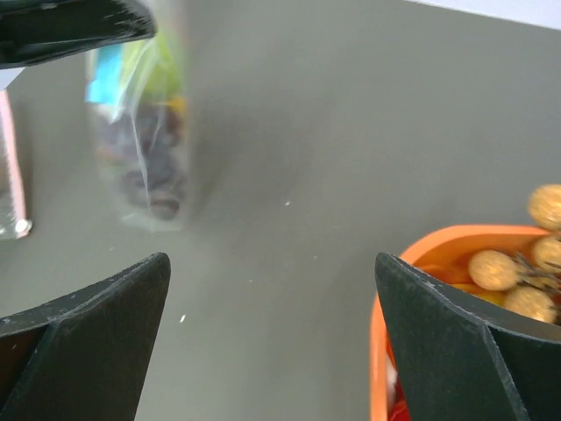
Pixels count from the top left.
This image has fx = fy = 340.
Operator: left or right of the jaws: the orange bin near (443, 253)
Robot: right
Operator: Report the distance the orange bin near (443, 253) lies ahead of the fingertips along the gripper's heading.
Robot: approximately 48 millimetres
